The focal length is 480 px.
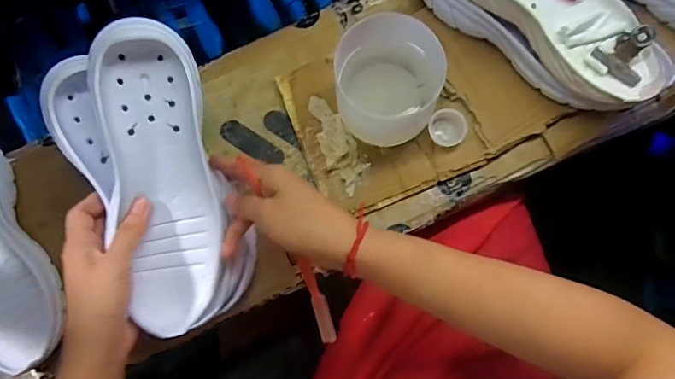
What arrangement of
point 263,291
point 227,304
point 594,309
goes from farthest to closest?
point 263,291 → point 227,304 → point 594,309

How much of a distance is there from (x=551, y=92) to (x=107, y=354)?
44.5 cm

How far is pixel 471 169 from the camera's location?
18.12 inches

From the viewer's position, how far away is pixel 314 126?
1.550ft

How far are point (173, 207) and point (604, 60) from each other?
40.2cm

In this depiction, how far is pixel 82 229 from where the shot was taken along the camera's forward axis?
1.235ft

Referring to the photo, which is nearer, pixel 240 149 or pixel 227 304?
pixel 227 304

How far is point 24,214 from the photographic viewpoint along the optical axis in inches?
18.34

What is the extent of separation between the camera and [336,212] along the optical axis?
1.086ft

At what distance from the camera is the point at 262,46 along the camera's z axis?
0.501 metres

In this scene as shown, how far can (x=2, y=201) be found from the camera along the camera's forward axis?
453mm

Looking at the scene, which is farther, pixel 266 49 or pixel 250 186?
pixel 266 49

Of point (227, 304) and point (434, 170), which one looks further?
point (434, 170)

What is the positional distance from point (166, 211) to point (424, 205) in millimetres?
233

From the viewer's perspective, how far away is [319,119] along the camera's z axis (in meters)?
0.468

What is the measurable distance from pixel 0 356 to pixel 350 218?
0.356 meters

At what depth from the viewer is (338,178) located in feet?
1.497

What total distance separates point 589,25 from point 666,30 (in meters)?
0.120

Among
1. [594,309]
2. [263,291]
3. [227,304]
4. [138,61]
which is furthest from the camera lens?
[263,291]

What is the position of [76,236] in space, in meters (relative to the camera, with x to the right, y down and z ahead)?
(-0.203, 0.036, 0.372)

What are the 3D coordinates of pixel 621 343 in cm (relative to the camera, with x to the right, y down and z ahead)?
(17.5, 9.5, 29.3)

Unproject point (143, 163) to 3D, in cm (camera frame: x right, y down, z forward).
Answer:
(-15.0, -2.0, 36.9)

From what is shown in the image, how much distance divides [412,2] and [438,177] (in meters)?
0.187
